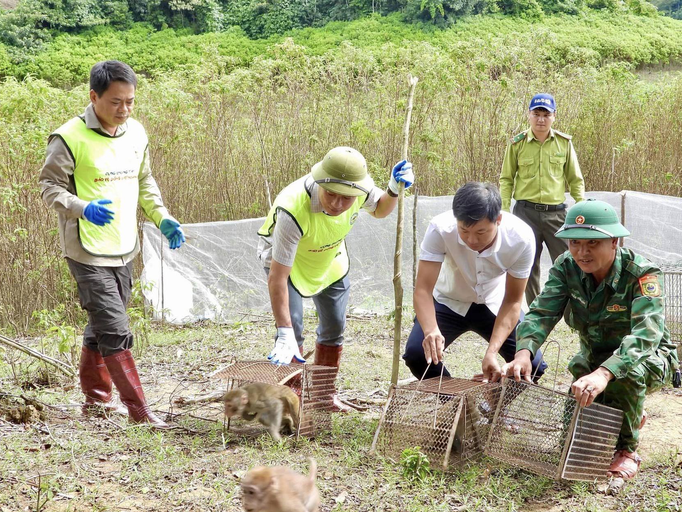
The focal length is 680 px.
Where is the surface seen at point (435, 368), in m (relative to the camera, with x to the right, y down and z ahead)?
(0.57, 0.68, 4.11)

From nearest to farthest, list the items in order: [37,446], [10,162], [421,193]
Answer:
[37,446] < [10,162] < [421,193]

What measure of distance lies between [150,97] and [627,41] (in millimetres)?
20944

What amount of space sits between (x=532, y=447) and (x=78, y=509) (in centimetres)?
215

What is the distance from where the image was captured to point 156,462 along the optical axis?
11.1 ft

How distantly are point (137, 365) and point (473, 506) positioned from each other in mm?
3402

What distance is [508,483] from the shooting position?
332 centimetres

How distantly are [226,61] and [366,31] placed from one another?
45.0 ft

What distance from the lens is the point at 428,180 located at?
939 centimetres

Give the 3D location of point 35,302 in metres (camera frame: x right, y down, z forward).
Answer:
(-3.02, 0.45, 6.75)

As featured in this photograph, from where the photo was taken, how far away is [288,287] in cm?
424

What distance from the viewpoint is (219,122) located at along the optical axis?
900 centimetres

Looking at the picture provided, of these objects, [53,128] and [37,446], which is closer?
[37,446]

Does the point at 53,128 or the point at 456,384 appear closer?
the point at 456,384

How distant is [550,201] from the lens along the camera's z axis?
645 centimetres

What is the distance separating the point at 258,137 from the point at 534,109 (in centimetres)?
388

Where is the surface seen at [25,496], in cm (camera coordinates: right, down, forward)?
(-138, 105, 299)

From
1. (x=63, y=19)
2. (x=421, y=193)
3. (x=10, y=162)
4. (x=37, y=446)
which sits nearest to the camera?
(x=37, y=446)

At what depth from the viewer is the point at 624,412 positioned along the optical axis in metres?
3.39

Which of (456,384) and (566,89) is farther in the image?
(566,89)

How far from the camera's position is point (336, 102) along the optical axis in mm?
9463

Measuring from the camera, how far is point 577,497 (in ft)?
10.4

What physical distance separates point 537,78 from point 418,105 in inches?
101
